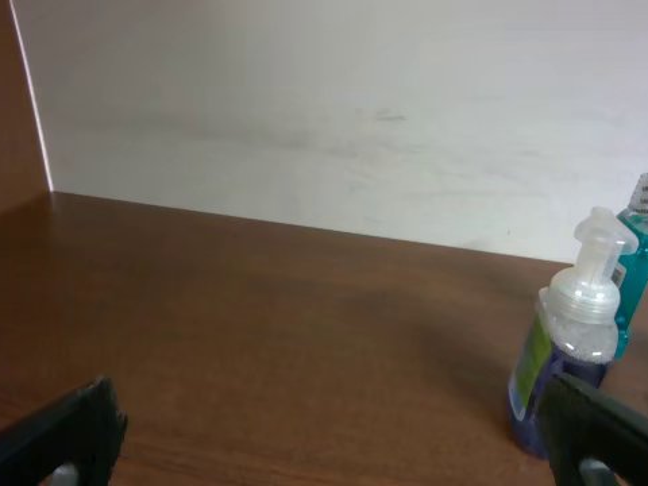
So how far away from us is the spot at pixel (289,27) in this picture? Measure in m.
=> The spot at pixel (289,27) sits about 0.549 m away.
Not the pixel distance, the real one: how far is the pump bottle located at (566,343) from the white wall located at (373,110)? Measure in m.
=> They're about 0.389 m apart.
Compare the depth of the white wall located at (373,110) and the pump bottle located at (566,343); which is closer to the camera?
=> Going with the pump bottle.
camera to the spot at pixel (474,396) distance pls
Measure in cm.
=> 36.5 cm, roughly.
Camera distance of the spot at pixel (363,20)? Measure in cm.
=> 52.9 cm or so.
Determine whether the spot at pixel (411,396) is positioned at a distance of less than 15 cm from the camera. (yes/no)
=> No.
